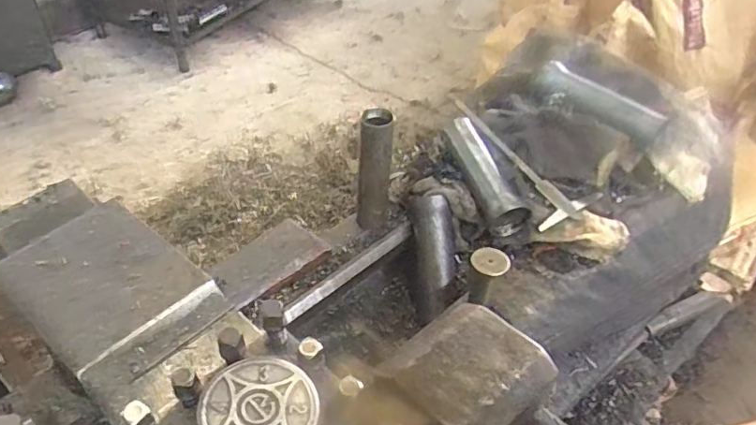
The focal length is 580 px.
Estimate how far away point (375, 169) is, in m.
0.782
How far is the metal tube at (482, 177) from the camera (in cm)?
81.9
